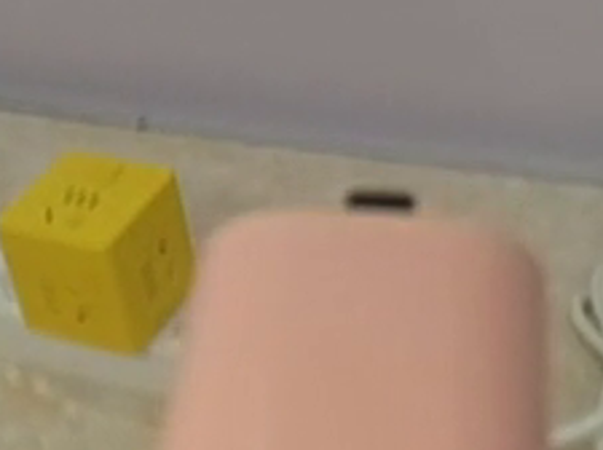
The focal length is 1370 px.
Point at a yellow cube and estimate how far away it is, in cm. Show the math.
Pixel: (97, 250)
Edge pixels: (75, 340), (113, 159)
Span in the image = √((113 - 75)² + (340 - 159)²) = 185 px
True span ≈ 7.9 cm
Depth = focal length × true span / span in the image = 1370 × 7.9 / 185 = 58.5 cm
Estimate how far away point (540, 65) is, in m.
0.70
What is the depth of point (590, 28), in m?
0.68
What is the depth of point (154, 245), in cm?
56.5
